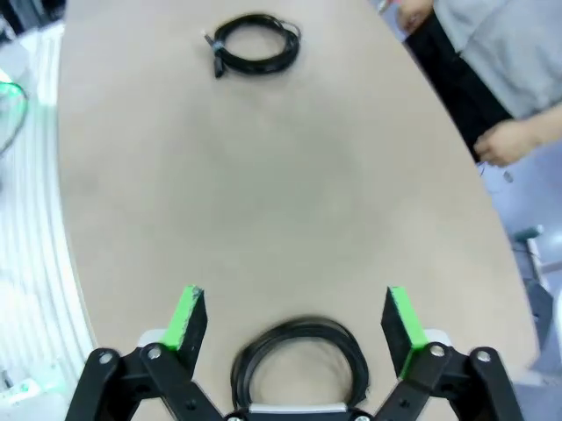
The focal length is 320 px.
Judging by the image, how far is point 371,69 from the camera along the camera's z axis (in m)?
0.469

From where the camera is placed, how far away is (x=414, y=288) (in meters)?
0.381

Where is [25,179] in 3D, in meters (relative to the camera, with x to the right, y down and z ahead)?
(-0.515, -0.074, 0.485)

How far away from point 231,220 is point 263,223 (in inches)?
1.53

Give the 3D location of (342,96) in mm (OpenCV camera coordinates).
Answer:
(90, -179, 445)

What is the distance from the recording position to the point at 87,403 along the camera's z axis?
65 millimetres

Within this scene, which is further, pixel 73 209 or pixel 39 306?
pixel 39 306

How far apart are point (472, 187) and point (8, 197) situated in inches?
33.72

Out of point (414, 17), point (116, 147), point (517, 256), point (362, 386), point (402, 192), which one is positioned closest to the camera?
point (362, 386)

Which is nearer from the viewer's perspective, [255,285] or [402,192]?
[255,285]

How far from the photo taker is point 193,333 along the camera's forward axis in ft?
0.371

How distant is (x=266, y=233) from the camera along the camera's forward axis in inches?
14.72

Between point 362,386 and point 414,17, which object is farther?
point 414,17

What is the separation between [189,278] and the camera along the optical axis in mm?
347

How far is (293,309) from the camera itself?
35.4cm

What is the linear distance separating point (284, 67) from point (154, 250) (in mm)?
313

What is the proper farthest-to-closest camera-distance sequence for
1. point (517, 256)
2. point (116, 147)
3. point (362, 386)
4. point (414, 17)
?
point (517, 256) > point (414, 17) > point (116, 147) > point (362, 386)

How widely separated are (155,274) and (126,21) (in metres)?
0.444

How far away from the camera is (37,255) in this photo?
1.485 ft

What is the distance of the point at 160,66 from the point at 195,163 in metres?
0.181

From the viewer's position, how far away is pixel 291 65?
0.447 m

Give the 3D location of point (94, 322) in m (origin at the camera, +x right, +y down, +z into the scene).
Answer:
(-0.223, 0.126, 0.316)

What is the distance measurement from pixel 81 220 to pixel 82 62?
277 mm
